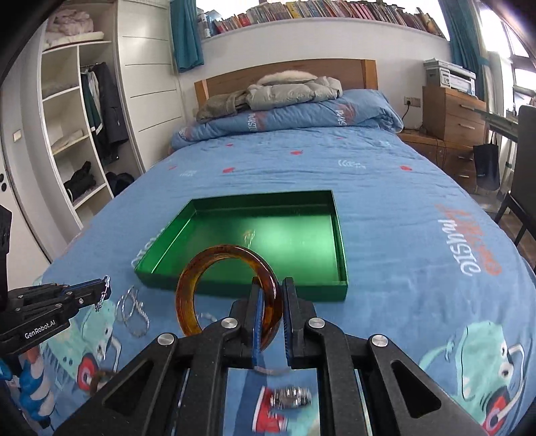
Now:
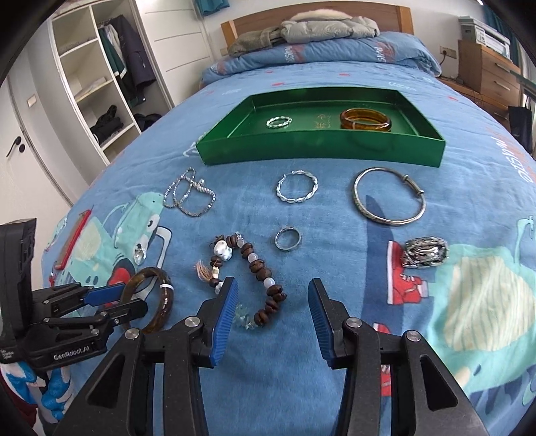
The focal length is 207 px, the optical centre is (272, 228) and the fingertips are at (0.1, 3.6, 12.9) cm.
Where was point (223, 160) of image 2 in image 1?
[157, 285]
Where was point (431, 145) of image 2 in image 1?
[335, 289]
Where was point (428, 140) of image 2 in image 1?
[332, 286]
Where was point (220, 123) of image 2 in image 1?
[157, 241]
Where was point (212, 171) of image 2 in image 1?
[150, 293]
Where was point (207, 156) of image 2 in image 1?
[144, 279]
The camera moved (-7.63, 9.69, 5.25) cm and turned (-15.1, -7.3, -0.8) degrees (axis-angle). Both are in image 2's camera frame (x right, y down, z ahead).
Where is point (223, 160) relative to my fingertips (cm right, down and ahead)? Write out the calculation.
Match in image 1: (157, 285)
Lens distortion: too large to triangulate
Depth by eye ≈ 24.9 cm
Right of the camera ≈ -6.3 cm
Down from the camera ≈ -8.7 cm
From the fingertips = (right, down, depth) - fingertips = (-6.3, -8.7, 24.9) - (0.1, 3.6, 12.9) = (-6.4, -12.3, 12.0) cm
Between the fingers? no
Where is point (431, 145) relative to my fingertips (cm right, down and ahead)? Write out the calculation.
Match in image 1: (335, 289)
Lens distortion: too large to triangulate
Depth by eye ≈ 15.4 cm
Right of the camera ≈ 16.5 cm
Down from the camera ≈ -8.7 cm
From the fingertips = (right, down, depth) - fingertips = (16.5, -8.7, 15.4) - (0.1, 3.6, 12.9) = (16.4, -12.3, 2.5) cm
Between the fingers? no
